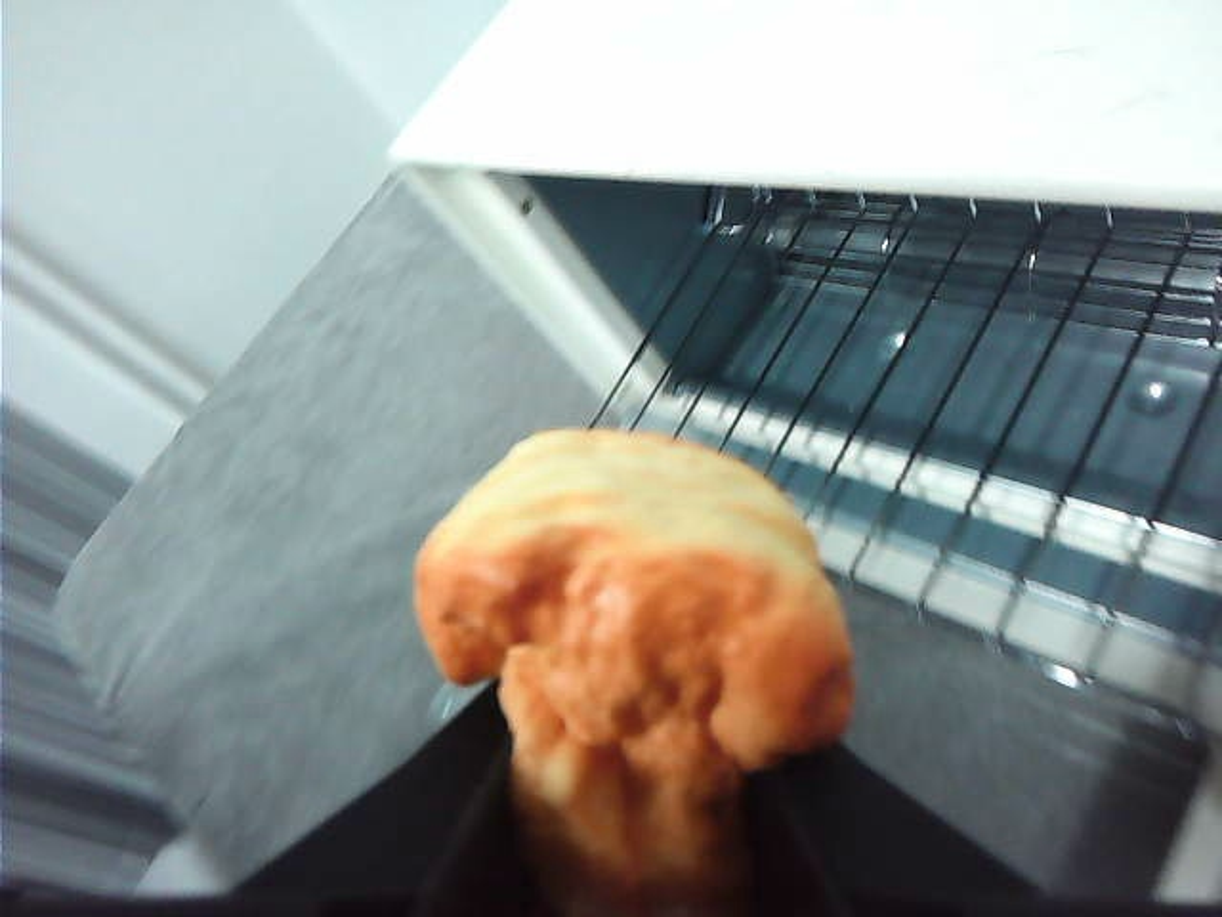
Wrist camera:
The distance between the lens and the golden-orange bread is 77 mm.
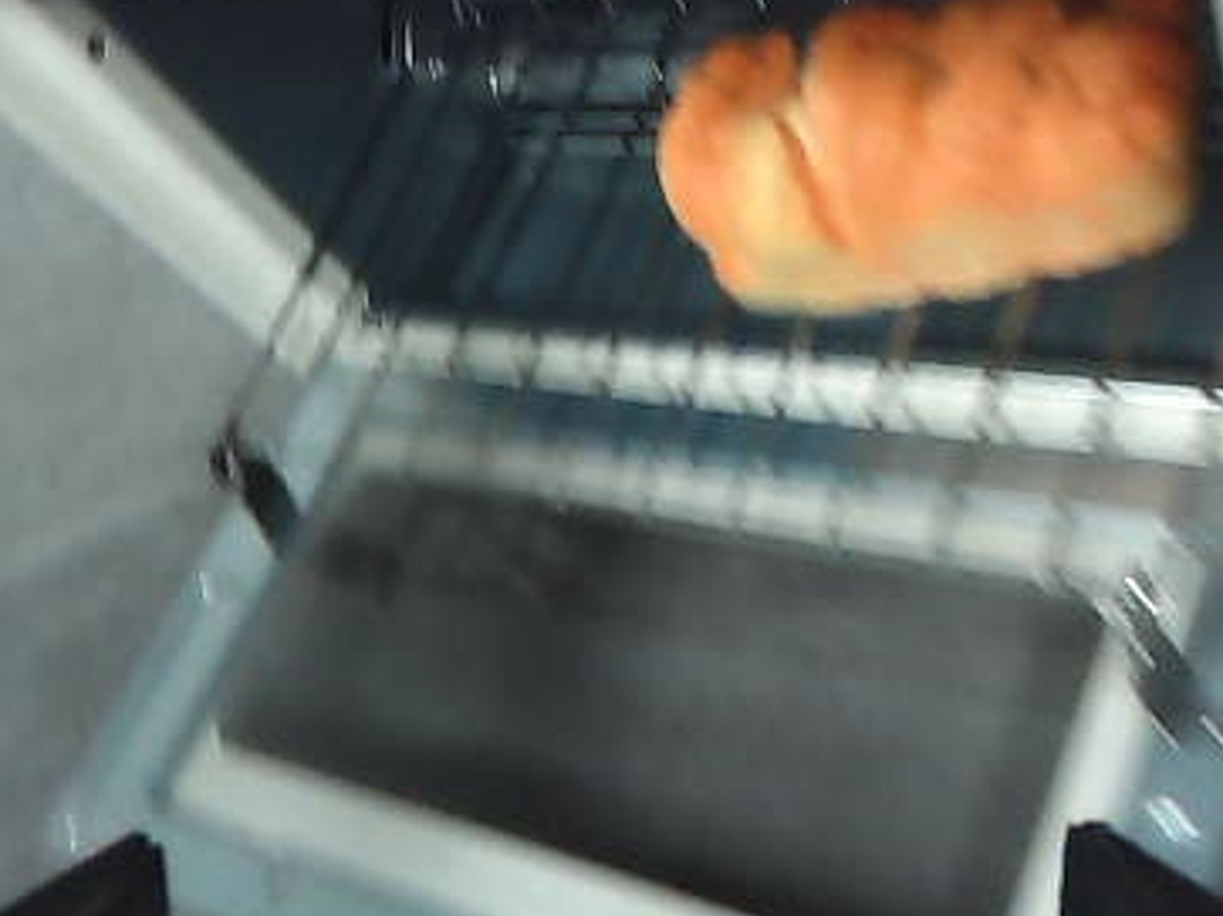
The distance between the lens and the bread is 281 mm.
